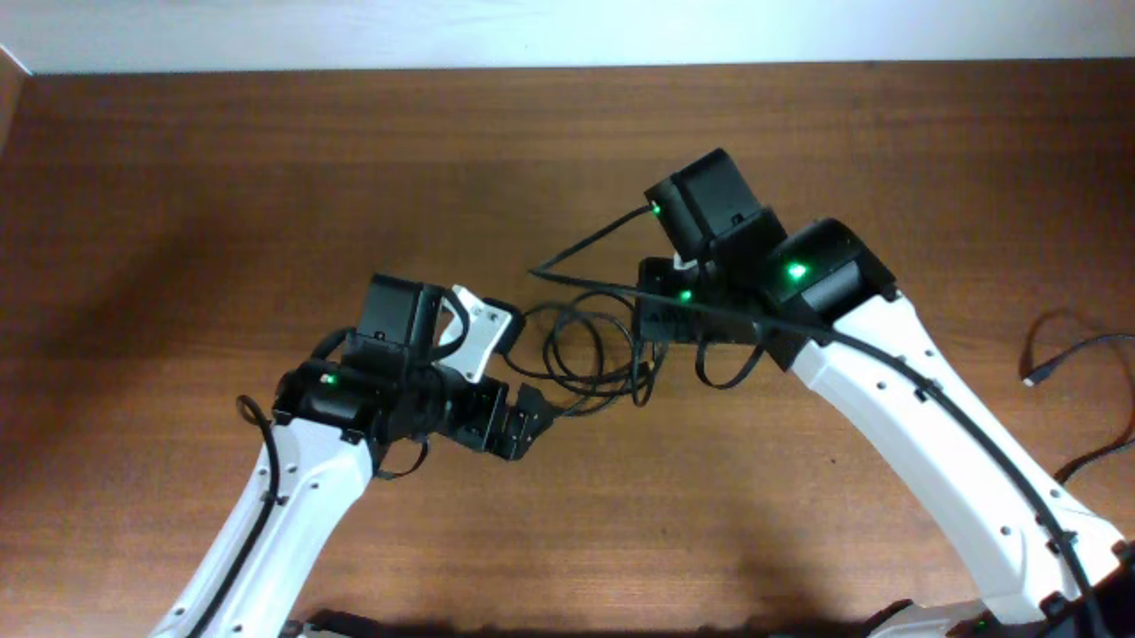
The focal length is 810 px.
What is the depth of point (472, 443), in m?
0.701
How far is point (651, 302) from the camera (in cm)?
63.3
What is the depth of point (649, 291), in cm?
63.3
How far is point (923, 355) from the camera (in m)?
0.444
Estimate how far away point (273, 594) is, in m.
0.462
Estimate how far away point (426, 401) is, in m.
0.652
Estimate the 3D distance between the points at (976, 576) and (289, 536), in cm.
38.7
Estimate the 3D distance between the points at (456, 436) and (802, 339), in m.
0.357
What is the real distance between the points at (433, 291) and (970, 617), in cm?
43.7
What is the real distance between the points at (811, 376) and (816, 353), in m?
0.025
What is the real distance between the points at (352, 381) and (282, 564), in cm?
13.4
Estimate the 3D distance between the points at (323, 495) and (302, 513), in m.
0.018
